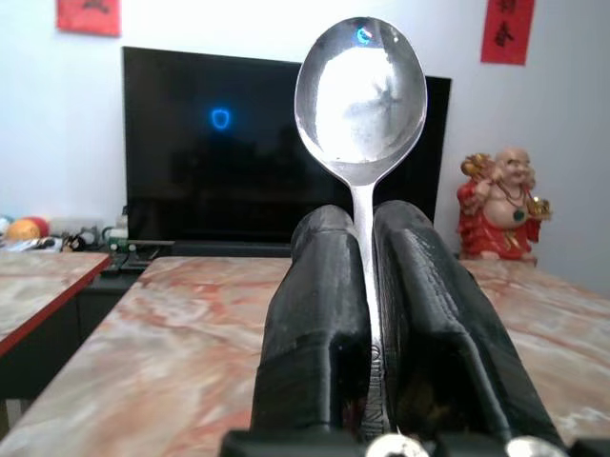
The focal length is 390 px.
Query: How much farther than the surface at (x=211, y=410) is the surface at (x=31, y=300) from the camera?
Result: 0.24 m.
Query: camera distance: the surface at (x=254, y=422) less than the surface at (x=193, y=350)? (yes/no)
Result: Yes.
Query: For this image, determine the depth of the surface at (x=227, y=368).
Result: 0.49 m.
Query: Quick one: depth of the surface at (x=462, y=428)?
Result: 0.07 m.
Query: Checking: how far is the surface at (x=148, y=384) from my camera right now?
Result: 0.44 m.
